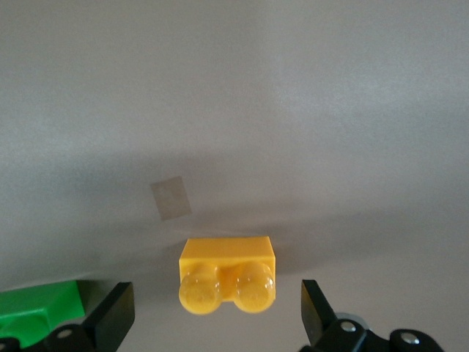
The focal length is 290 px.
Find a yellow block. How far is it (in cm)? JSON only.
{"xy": [231, 269], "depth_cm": 18.3}
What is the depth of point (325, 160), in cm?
21.1
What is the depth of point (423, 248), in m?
0.223
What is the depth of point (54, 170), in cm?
20.6
